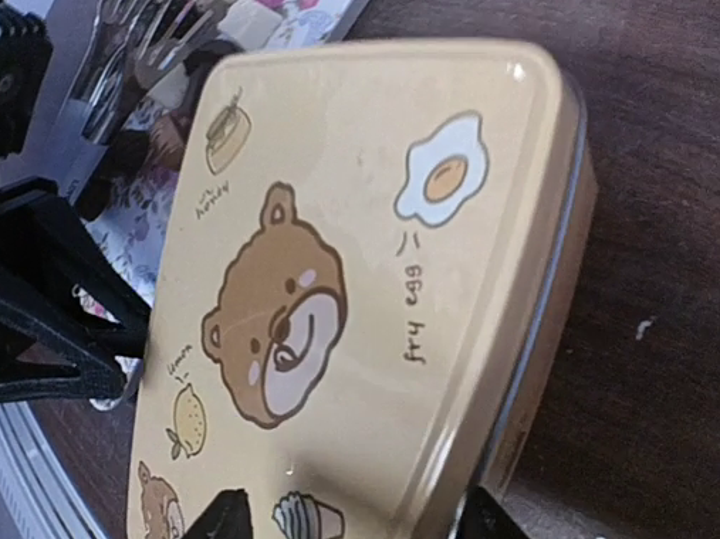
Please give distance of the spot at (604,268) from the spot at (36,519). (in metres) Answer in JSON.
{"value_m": 0.43}
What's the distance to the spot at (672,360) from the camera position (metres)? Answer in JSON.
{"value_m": 0.12}
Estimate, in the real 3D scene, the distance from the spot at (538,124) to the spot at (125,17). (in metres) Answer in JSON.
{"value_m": 0.25}
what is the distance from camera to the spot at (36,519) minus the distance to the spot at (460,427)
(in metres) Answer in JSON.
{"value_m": 0.22}
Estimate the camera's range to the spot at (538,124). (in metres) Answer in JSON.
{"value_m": 0.08}
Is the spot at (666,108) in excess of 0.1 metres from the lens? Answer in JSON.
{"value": true}
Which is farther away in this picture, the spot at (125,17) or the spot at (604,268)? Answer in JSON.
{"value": "spot at (125,17)"}
